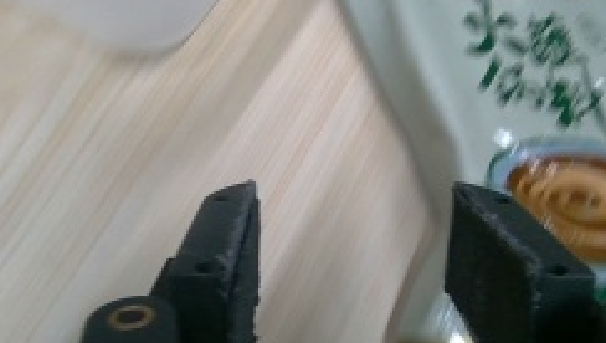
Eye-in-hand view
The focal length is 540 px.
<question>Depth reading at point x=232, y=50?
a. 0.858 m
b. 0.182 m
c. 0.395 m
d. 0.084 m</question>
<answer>b</answer>
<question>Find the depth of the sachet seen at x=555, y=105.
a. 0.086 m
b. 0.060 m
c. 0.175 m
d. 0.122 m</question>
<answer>c</answer>
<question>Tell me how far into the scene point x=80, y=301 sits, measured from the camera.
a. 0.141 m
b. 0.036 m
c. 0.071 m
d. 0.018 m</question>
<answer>a</answer>
